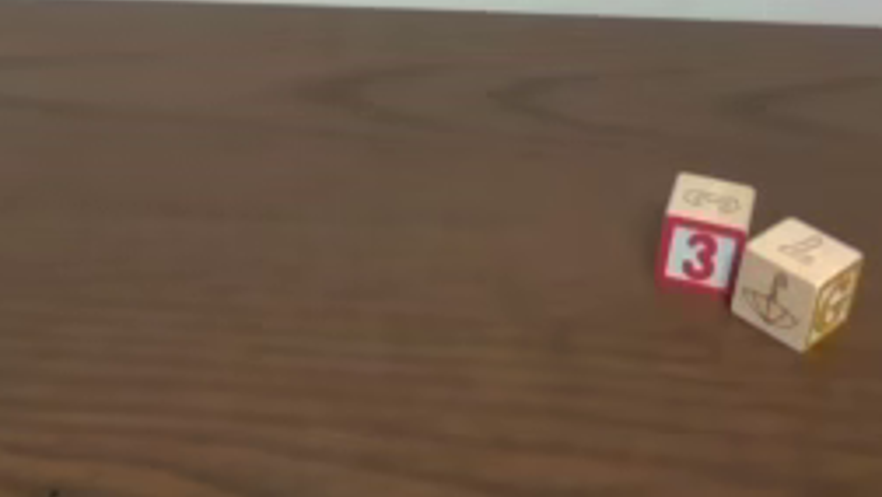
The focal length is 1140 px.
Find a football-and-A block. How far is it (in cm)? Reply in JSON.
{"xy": [708, 208], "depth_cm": 40.3}
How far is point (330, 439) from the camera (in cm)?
34.0
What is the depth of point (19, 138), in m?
0.481
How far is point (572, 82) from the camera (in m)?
0.554
